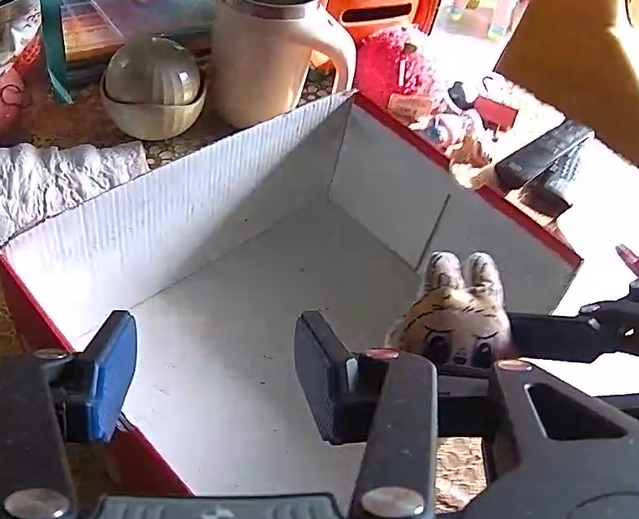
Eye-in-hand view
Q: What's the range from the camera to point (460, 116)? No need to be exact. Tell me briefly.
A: Depth: 60 centimeters.
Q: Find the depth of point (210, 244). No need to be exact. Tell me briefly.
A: 42 centimeters, roughly.
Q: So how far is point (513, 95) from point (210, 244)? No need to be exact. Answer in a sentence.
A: The distance is about 45 centimeters.
